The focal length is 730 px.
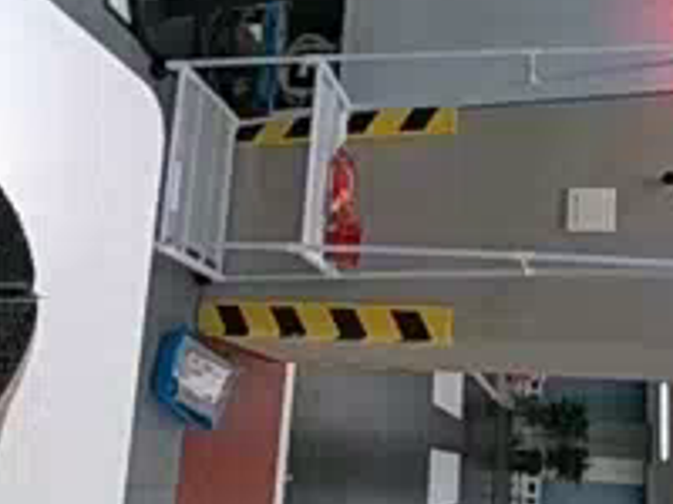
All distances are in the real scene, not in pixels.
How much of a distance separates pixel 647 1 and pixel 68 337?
2.171 meters

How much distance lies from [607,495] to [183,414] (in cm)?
1328.1

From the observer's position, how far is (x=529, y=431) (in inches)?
554.95

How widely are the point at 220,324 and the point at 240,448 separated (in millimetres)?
568

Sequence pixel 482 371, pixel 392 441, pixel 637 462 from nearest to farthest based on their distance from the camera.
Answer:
pixel 482 371, pixel 392 441, pixel 637 462

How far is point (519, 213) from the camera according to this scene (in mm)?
2081

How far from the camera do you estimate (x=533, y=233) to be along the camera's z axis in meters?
2.052

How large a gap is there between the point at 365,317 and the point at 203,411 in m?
0.547

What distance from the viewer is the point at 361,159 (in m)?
2.275

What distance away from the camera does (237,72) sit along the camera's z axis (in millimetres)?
2545

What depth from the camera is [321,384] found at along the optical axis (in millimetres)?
3516

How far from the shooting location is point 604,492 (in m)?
13.555

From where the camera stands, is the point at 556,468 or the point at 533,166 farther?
the point at 556,468

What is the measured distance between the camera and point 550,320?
1.985 m

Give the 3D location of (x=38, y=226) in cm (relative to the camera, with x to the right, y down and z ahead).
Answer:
(-18.4, -1.6, 43.8)

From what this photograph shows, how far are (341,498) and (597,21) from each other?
2.673 m

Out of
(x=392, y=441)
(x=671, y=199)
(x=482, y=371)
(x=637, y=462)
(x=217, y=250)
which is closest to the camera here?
(x=671, y=199)

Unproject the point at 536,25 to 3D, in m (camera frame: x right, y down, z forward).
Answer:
(0.593, -0.678, 2.274)

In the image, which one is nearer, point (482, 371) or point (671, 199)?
point (671, 199)

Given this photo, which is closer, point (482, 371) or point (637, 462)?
point (482, 371)

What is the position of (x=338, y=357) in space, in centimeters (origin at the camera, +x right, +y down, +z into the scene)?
(0.1, 38.5, 262.8)

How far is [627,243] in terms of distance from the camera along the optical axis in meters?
1.971

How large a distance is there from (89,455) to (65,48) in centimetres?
27.0
